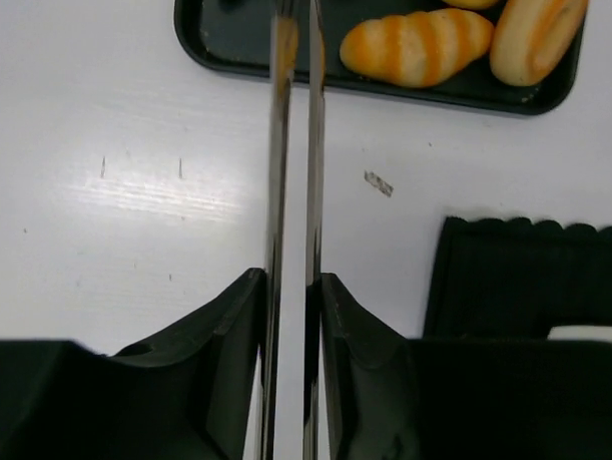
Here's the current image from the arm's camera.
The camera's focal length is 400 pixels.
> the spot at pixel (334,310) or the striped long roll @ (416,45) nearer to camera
The spot at pixel (334,310)
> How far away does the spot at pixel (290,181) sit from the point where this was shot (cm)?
Roughly 34.8 cm
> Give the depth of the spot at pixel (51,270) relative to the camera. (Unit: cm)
Roughly 33.6 cm
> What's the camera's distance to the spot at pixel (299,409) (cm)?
Roughly 36.9 cm
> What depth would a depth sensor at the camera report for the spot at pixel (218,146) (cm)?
Roughly 34.1 cm
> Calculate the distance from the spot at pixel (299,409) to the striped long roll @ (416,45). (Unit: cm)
Roughly 33.4 cm
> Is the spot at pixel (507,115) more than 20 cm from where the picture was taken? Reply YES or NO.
YES
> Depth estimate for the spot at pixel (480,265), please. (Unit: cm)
Roughly 36.5 cm
